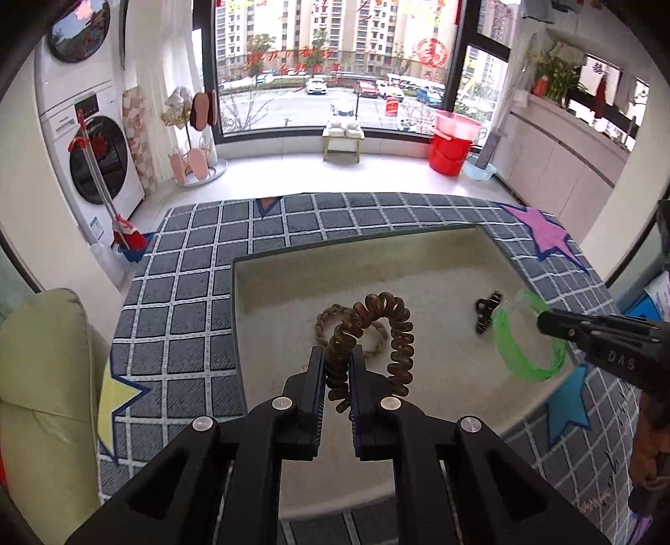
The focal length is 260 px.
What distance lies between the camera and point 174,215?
0.311 m

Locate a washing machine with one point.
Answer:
(96, 163)

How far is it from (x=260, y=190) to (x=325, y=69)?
1009 mm

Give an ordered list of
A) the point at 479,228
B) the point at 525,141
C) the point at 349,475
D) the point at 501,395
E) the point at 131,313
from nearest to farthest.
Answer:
the point at 349,475 < the point at 501,395 < the point at 131,313 < the point at 479,228 < the point at 525,141

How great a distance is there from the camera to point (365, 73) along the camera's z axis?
1.354 meters

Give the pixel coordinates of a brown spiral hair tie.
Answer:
(381,330)

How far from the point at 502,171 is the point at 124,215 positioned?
8.821 feet

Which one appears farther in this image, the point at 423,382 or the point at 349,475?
the point at 423,382

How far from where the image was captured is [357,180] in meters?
1.491

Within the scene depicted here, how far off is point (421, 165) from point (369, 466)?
200.0 centimetres

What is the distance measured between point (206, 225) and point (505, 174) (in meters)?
2.157

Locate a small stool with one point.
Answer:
(341,140)

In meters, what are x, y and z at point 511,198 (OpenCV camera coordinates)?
(1.368, -0.695, 1.616)

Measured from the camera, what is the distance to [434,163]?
1.679 meters

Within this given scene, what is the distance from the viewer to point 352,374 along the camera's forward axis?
9.6 centimetres

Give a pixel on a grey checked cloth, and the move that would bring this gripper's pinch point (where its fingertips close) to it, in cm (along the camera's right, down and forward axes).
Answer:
[189, 302], offset (-14.7, -2.0, 9.5)

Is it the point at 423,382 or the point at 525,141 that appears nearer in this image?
the point at 423,382

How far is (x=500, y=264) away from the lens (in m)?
0.261

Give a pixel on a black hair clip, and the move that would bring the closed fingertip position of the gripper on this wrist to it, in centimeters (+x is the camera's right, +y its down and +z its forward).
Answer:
[486,311], offset (14.3, -1.1, 8.8)

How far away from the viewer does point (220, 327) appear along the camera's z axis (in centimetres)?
21.3

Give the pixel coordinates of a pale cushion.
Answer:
[42, 377]

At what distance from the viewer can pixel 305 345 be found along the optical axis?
0.677ft

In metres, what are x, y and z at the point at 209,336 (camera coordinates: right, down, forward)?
(-0.114, 0.044, 0.206)
